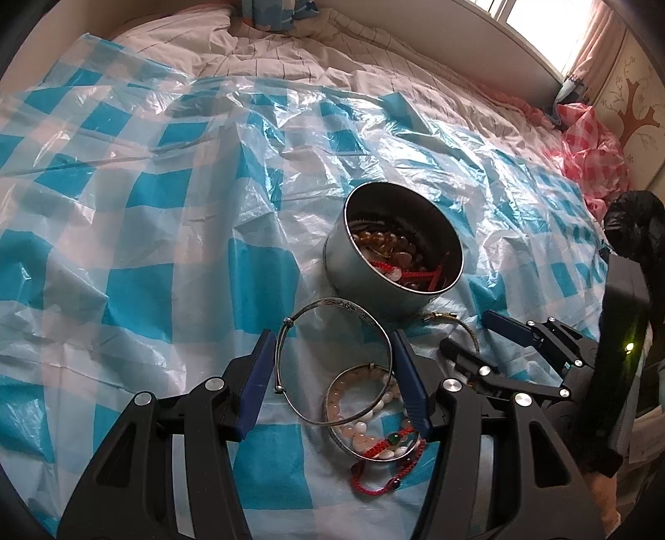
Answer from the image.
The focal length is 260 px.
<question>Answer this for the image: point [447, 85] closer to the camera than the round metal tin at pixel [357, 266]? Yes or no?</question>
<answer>No.</answer>
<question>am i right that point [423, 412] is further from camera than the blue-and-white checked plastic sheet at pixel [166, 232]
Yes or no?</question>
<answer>No.</answer>
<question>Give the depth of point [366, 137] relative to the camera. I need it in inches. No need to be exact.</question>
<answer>13 in.</answer>
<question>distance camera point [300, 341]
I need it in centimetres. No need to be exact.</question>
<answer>15 cm.</answer>
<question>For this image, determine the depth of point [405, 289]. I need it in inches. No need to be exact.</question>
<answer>6 in.</answer>
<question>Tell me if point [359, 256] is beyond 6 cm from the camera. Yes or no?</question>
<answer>Yes.</answer>
